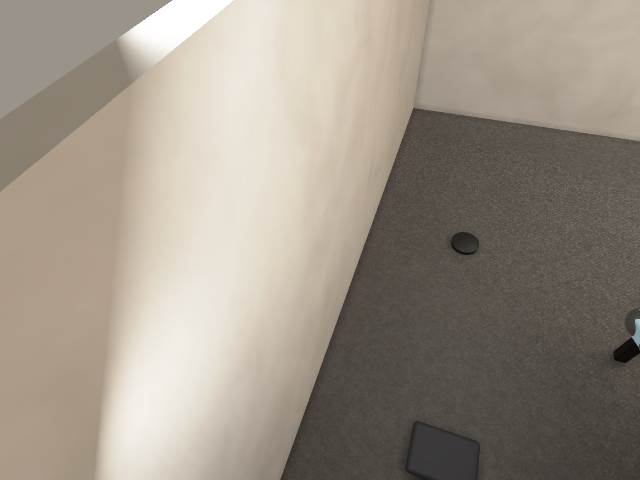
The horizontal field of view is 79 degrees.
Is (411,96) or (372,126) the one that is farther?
(411,96)

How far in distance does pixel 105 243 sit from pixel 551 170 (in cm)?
339.5

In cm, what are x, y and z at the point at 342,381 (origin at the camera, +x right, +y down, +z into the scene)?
(12.2, 76.9, 212.2)

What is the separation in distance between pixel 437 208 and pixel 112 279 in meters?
2.658

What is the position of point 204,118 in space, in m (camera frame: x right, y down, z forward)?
(-0.184, -0.194, 0.623)

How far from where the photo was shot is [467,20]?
119.42 inches

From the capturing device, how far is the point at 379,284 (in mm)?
2502

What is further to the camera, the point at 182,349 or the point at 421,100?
the point at 421,100

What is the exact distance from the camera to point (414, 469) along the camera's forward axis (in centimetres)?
180.2

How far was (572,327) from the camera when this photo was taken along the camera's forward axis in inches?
88.77

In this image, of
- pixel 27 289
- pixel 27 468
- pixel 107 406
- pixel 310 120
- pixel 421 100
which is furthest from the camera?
pixel 421 100

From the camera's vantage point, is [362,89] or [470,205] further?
[470,205]

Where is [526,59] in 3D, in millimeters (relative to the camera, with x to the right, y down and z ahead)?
(1638, -1432, 3098)

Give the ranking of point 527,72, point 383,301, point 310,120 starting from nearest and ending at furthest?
point 310,120 → point 383,301 → point 527,72

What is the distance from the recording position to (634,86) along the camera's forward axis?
2.986 meters

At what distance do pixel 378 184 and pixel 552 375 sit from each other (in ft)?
4.965

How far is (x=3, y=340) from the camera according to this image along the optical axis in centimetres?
39.1

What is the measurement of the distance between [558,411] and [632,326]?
1.035 m

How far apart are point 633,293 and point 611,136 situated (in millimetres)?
1634

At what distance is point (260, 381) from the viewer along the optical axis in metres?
1.212

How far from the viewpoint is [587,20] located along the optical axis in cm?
278.0

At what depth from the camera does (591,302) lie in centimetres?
234.9

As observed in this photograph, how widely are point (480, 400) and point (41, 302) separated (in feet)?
6.916
